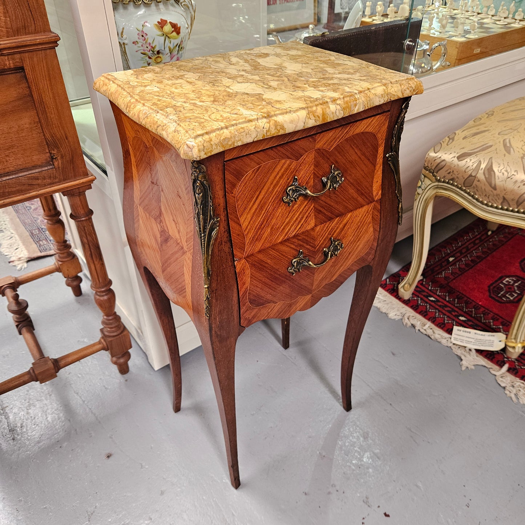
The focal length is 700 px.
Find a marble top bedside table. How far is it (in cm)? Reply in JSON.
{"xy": [258, 193], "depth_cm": 107.4}
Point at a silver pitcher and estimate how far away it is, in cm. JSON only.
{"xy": [426, 59], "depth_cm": 172.2}
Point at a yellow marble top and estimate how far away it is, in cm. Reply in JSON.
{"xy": [249, 94], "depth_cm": 109.4}
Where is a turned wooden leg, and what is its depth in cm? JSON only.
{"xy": [100, 282], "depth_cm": 145.7}
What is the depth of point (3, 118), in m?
1.108
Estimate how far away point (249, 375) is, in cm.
166.3
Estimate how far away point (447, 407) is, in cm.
158.3
